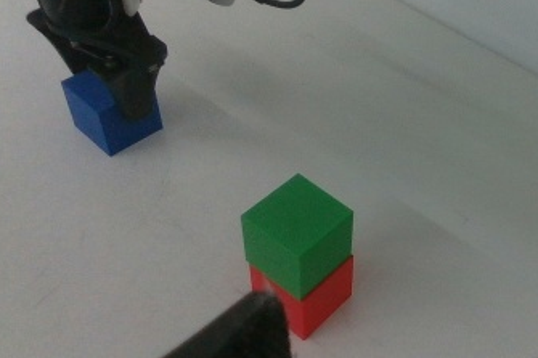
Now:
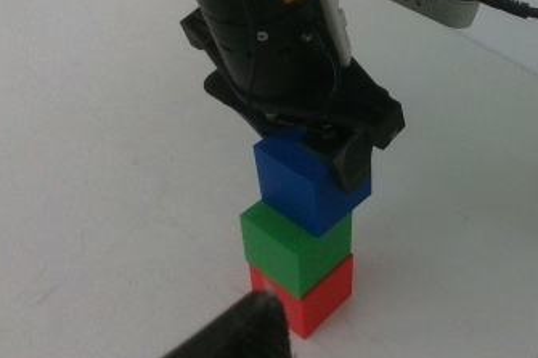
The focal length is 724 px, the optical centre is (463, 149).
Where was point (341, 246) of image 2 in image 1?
[341, 247]
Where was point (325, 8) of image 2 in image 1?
moved
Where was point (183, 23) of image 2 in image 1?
moved
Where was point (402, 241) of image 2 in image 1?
[402, 242]
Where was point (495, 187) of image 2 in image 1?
[495, 187]
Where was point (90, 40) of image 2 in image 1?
hidden
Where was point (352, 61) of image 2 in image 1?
moved
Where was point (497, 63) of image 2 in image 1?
[496, 63]
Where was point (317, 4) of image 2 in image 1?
moved
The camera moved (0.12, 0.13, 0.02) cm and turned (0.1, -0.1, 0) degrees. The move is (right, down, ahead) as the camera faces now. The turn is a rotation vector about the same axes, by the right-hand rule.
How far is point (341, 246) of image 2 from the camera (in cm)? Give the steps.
Same point in image 1: (341, 247)
Lens distortion: small
With the camera's turn undone = (341, 247) rotated by (-0.1, 0.1, 0) degrees = (342, 248)
Disparity in y = 248 - 246 = 2 px, too small to triangulate
Depth ≈ 48.8 cm
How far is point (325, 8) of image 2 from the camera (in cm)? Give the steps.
Same point in image 1: it moved, so can't triangulate
Depth ≈ 33.1 cm
